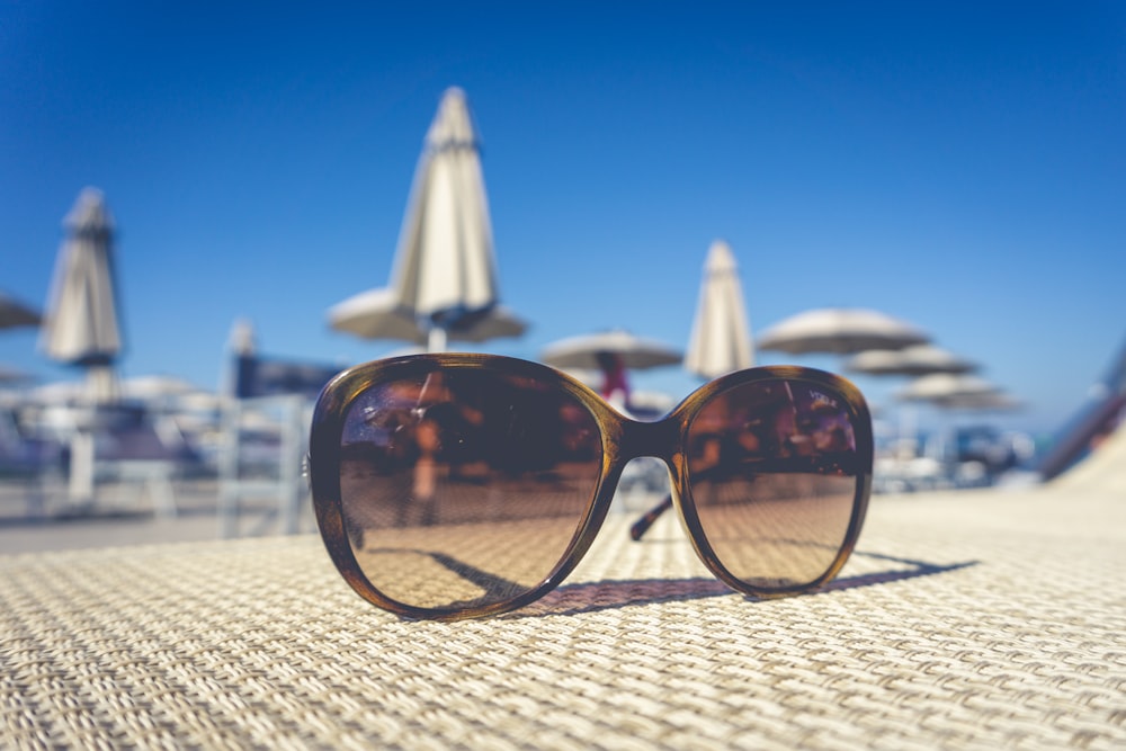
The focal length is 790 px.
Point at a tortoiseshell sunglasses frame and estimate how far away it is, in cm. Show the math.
Pixel: (615, 461)
Opposite edges: (309, 470), (872, 461)
Apparent span = √((872 − 309)² + (470 − 461)²) = 563 px
Real span ≈ 13.4 cm
Depth = focal length × real span / apparent span = 790 × 13.4 / 563 = 18.8 cm
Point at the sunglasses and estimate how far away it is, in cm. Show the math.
Pixel: (556, 466)
Opposite edges: (313, 484), (867, 471)
Apparent span = √((867 − 313)² + (484 − 471)²) = 554 px
Real span ≈ 13.4 cm
Depth = focal length × real span / apparent span = 790 × 13.4 / 554 = 19.1 cm
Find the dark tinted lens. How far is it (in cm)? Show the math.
Pixel: (464, 485)
Opposite edges: (347, 530), (597, 434)
Apparent span = √((597 − 347)² + (530 − 434)²) = 268 px
Real span ≈ 6.3 cm
Depth = focal length × real span / apparent span = 790 × 6.3 / 268 = 18.6 cm
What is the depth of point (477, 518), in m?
0.20
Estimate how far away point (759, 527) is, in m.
0.21
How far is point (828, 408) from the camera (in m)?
0.22
